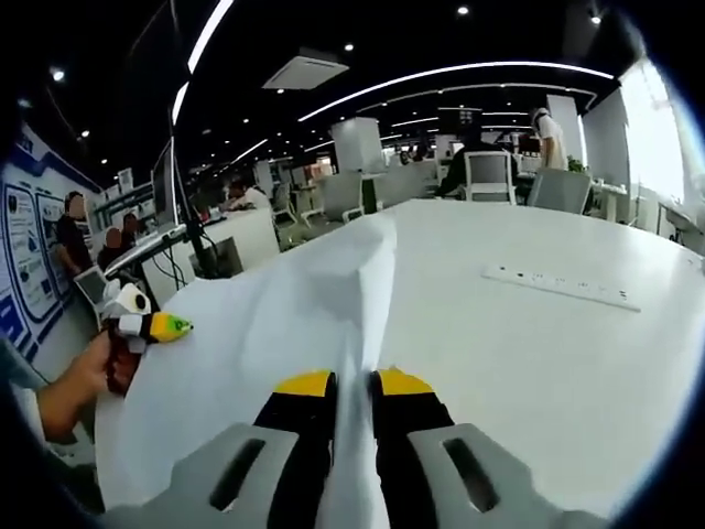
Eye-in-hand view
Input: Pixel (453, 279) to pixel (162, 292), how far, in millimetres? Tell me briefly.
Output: The 3D distance between pixel (453, 279) and pixel (162, 292) comes to 1736 millimetres.
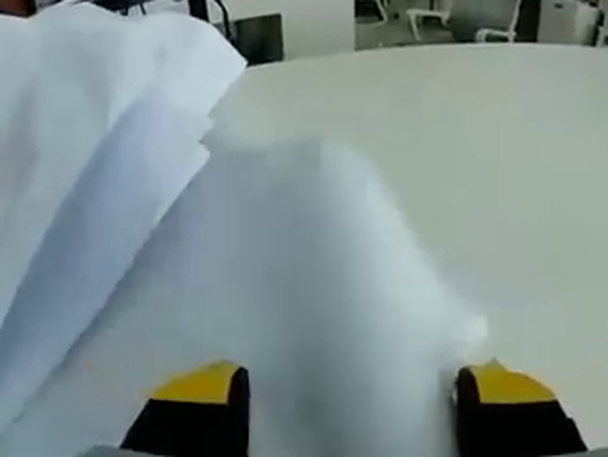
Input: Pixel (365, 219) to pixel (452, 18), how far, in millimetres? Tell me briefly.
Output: The 3D distance between pixel (365, 219) and pixel (452, 18) comes to 2171 millimetres.
